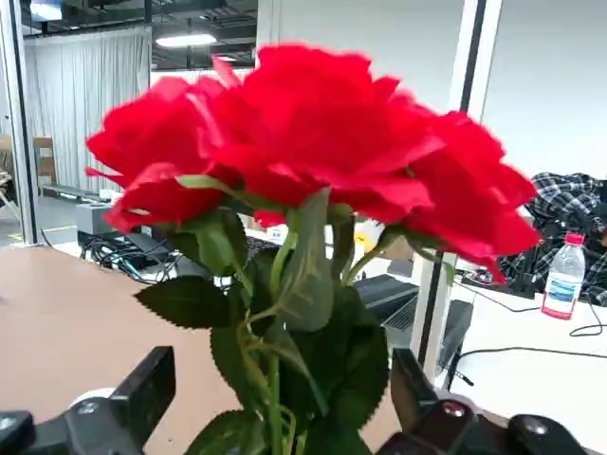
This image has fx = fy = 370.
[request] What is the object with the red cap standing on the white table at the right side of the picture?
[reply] A plastic bottle
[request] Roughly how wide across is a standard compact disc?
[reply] About 12 centimetres
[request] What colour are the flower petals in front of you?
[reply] The flower petals are red.
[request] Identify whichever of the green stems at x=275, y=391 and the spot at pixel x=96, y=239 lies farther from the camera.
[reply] spot at pixel x=96, y=239
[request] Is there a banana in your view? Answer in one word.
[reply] No
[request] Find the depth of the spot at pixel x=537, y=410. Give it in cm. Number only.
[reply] 54.8
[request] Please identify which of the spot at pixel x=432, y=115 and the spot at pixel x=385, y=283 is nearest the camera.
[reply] spot at pixel x=432, y=115
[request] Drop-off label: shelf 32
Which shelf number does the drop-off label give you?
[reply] The drop-off label gives shelf 32.
